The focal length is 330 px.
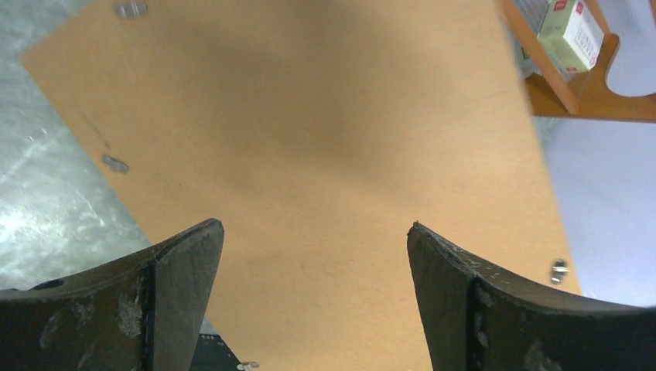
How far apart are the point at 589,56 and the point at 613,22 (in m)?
0.20

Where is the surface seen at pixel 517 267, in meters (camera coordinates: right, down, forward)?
(0.139, 0.058, 0.241)

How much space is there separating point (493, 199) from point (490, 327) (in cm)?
16.7

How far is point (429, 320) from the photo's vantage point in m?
0.12

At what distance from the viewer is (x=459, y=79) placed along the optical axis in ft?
0.64

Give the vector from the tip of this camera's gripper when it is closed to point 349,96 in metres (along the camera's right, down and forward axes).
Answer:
(0.020, -0.074, 0.059)

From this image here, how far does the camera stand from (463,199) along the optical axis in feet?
0.73

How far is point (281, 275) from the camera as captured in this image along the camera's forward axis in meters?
0.28

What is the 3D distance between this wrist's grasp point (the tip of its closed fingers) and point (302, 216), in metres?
0.10

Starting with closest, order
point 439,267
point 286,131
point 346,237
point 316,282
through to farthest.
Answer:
point 439,267 → point 286,131 → point 346,237 → point 316,282

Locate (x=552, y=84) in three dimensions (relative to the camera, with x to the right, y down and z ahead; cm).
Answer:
(34.2, -15.6, 50.0)

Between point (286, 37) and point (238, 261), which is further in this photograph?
point (238, 261)

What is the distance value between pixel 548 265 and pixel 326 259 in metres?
0.16

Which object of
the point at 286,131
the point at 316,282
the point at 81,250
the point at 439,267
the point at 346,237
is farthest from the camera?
the point at 81,250

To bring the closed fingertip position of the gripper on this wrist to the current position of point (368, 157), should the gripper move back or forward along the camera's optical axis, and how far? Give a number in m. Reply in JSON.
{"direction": "forward", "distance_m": 0.073}

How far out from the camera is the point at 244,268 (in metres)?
0.28

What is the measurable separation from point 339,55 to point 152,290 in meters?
0.16

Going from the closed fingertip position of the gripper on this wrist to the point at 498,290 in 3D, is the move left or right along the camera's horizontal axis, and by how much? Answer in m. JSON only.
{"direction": "right", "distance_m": 0.044}

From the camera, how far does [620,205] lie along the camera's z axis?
740mm

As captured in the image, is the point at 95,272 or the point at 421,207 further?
the point at 421,207

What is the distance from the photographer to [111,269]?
88mm

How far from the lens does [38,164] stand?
0.32m

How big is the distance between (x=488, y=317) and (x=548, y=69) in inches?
21.03

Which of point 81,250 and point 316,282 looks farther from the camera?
point 81,250

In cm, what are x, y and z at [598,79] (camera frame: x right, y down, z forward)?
(44.2, -17.7, 53.8)

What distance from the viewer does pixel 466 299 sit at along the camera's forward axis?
8.6 cm

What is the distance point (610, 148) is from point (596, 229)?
0.674 feet
